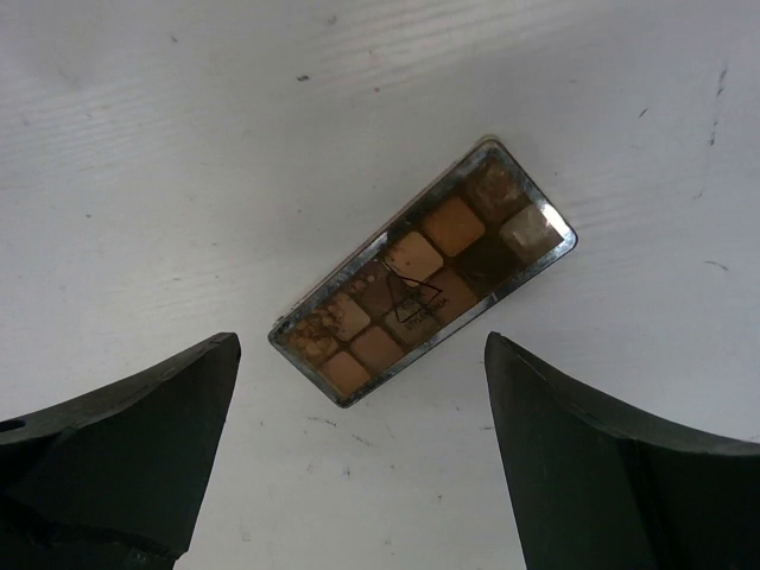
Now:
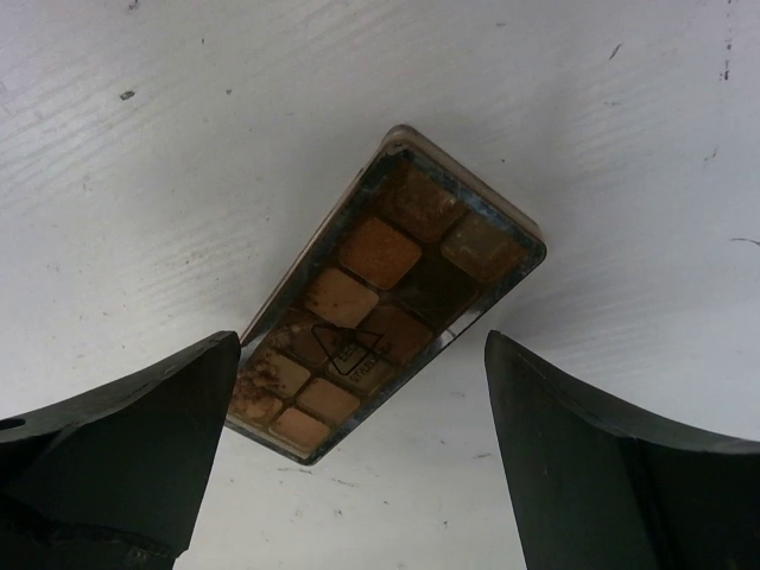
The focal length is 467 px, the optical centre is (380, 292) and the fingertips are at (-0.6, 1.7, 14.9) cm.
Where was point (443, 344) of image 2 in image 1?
[480, 311]
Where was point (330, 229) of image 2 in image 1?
[427, 196]
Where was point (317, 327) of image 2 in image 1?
[391, 276]
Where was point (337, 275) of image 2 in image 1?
[417, 238]
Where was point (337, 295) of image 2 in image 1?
[412, 254]
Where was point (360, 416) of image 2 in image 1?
[397, 367]
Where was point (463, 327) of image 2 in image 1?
[501, 295]
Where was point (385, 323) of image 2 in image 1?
[442, 284]
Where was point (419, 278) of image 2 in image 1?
[478, 251]
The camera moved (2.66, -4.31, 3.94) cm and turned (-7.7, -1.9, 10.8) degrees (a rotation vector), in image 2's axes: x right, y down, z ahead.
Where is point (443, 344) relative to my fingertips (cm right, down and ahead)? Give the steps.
Match in image 1: (480, 311)
Lens distortion: small
Without the rotation = (480, 311) rotated by (7.7, 1.9, -10.8) degrees = (493, 227)
Parallax in y = 227 − 344 = -117 px
Pixels from centre = 227 − 292 = -65 px
Depth = (focal length × move down − pixels from centre × move ahead) / parallax = (467 × (-4.31) − (-65) × 3.94) / (-117) = (-2012.77 − (-256.1)) / (-117) = -1756.67 / (-117) = 15.0 cm
Right of the camera = (x − centre x) × depth / focal length = (443 − 380) × 15.0 / 467 = 2.0 cm
Down from the camera = (y − centre y) × depth / focal length = (344 − 292) × 15.0 / 467 = 1.7 cm
Offset = (right, down, depth) − fingertips = (2.0, 1.7, 15.0) − (-0.6, 1.7, 14.9) = (2.6, 0.0, 0.1) cm
If I closed now, would that point be between the fingertips? maybe
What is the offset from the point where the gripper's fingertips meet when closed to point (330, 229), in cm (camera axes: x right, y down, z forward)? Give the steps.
Match in image 1: (427, 196)
Lens distortion: small
Without the rotation = (427, 196) rotated by (7.7, 1.9, -10.8) degrees = (419, 119)
Parallax in y = 119 − 229 = -110 px
Pixels from centre = 119 − 292 = -173 px
Depth = (focal length × move down − pixels from centre × move ahead) / parallax = (467 × (-4.31) − (-173) × 3.94) / (-110) = (-2012.77 − (-681.62)) / (-110) = -1331.15 / (-110) = 12.1 cm
Right of the camera = (x − centre x) × depth / focal length = (330 − 380) × 12.1 / 467 = -1.3 cm
Down from the camera = (y − centre y) × depth / focal length = (229 − 292) × 12.1 / 467 = -1.6 cm
Offset = (right, down, depth) − fingertips = (-1.3, -1.6, 12.1) − (-0.6, 1.7, 14.9) = (-0.7, -3.3, -2.8) cm
If I closed now, would that point be between the fingertips? no
